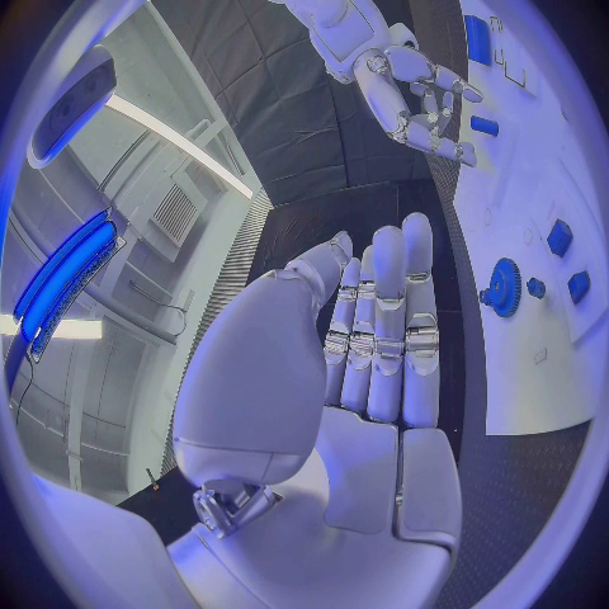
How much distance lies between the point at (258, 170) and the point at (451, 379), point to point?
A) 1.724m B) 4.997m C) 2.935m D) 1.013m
A) 1.724m

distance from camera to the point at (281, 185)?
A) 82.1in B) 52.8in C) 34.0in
B) 52.8in

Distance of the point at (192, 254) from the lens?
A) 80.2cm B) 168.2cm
B) 168.2cm

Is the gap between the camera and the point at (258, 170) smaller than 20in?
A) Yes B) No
B) No

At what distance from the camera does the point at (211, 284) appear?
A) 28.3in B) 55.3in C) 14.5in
B) 55.3in

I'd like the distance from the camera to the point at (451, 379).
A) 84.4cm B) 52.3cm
B) 52.3cm

